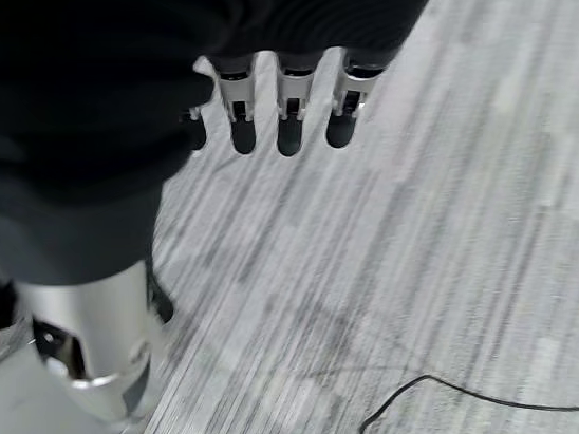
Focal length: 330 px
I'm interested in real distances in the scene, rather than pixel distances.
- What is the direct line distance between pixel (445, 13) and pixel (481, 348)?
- 23 in.
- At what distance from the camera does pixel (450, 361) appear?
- 21 in.
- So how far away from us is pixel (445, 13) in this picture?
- 26 in.
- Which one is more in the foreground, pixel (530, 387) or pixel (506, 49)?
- Pixel (530, 387).
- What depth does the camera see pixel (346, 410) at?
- 21 in.
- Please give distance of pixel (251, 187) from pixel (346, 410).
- 15 in.
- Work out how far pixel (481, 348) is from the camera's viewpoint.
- 22 in.
